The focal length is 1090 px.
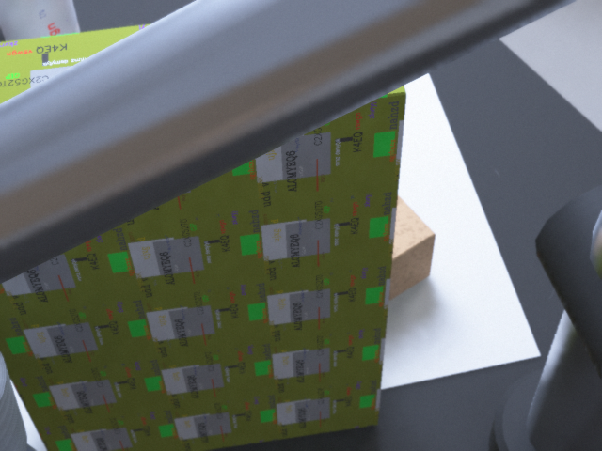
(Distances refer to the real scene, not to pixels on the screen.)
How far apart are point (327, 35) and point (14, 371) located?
0.312m

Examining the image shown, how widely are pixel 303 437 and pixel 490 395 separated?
0.382 ft

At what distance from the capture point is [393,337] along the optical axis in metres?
0.680

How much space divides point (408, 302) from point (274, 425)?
12.8 centimetres

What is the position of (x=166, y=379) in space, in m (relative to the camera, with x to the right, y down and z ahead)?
(-0.069, 0.079, 0.561)

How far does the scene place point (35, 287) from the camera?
1.560 ft

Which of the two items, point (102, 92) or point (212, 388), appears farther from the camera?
point (212, 388)

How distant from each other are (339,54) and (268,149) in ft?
0.124

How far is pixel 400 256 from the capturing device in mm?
660

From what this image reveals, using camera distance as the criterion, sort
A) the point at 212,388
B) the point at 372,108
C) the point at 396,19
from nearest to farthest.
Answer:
the point at 396,19 < the point at 372,108 < the point at 212,388

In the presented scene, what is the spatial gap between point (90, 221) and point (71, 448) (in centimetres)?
33.2

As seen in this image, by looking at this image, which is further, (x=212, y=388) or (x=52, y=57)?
(x=212, y=388)

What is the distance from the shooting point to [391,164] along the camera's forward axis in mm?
443

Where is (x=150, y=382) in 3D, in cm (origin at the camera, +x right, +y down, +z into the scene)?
(-7.8, 8.2, 56.2)

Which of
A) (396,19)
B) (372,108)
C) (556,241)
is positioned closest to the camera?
(396,19)

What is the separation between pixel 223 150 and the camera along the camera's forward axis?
0.988 feet

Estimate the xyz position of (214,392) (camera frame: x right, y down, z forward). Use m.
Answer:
(-0.046, 0.089, 0.581)

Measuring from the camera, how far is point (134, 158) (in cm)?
29.9

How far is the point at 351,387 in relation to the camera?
0.601 meters

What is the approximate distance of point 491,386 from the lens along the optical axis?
0.661 meters

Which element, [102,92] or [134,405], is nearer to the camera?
[102,92]

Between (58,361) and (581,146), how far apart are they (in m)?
0.416

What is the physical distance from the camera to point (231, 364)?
558 millimetres
